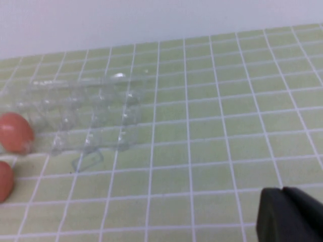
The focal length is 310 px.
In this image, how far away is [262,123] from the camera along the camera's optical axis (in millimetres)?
409

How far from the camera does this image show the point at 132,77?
53.4cm

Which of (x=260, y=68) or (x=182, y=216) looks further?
(x=260, y=68)

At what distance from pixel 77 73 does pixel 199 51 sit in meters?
0.229

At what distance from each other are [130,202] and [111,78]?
0.857ft

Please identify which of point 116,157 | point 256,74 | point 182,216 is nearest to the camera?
point 182,216

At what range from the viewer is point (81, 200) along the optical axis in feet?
1.190

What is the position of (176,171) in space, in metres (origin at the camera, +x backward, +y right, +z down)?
(-0.372, 0.020, 0.054)

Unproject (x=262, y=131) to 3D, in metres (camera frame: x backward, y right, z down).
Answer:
(-0.399, 0.132, 0.005)

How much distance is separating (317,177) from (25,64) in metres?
0.556

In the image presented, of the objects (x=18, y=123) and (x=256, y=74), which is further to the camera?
(x=256, y=74)

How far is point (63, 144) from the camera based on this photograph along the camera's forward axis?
0.434m

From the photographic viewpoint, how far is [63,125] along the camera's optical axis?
46.5 centimetres

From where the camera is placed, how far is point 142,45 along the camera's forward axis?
2.001 ft

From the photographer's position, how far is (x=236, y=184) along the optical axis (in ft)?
1.140

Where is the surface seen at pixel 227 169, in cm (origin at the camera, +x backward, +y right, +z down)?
(-36.3, 8.0, 5.0)

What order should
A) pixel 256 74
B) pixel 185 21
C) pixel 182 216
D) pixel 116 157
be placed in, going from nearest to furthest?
pixel 182 216
pixel 116 157
pixel 256 74
pixel 185 21

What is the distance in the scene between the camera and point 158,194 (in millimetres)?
353

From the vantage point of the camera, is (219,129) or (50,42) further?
(50,42)

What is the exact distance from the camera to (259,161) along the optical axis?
36.5 centimetres

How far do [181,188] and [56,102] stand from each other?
0.274m

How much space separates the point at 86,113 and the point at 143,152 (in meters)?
0.134

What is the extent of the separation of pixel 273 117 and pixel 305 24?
268 mm
